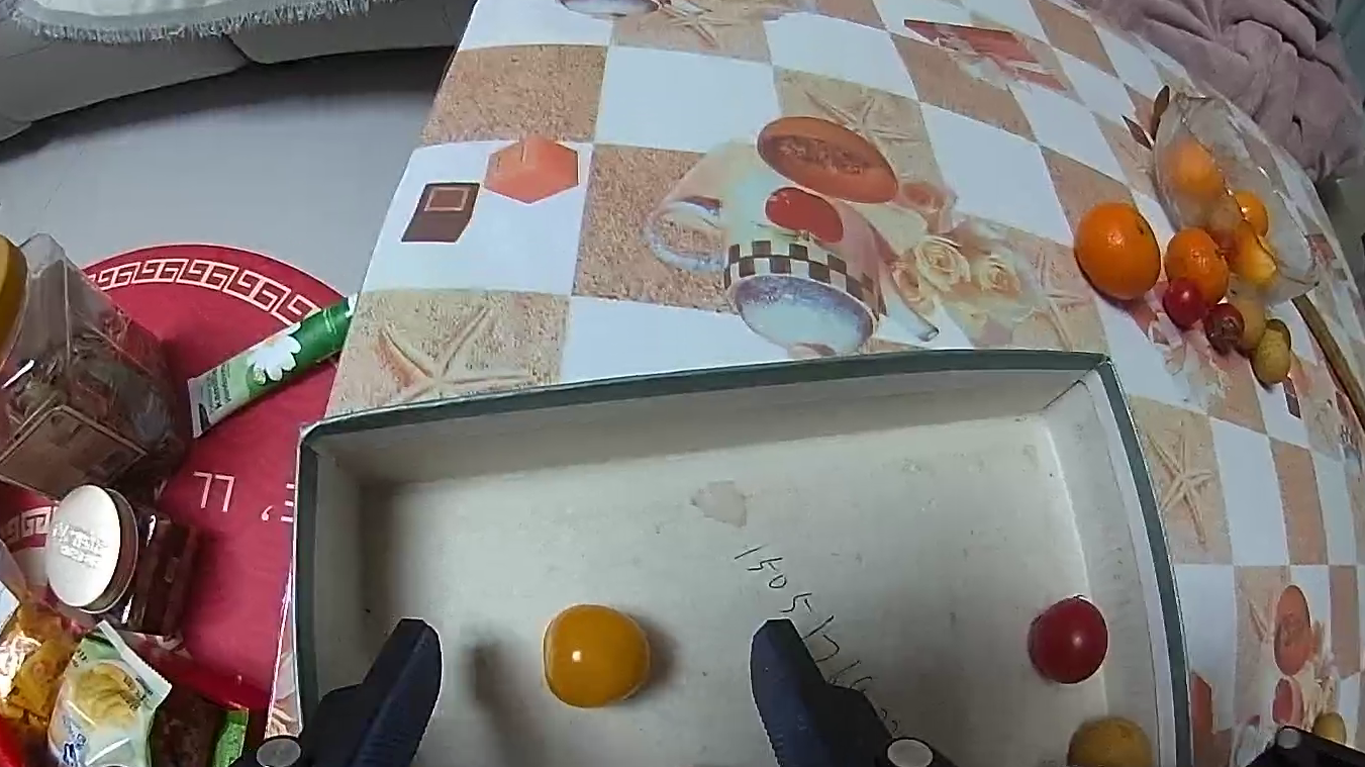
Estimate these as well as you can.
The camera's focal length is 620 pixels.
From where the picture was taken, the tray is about 150 millimetres away.
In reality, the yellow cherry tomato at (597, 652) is 21 millimetres wide.
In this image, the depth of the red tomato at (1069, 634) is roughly 121 millimetres.
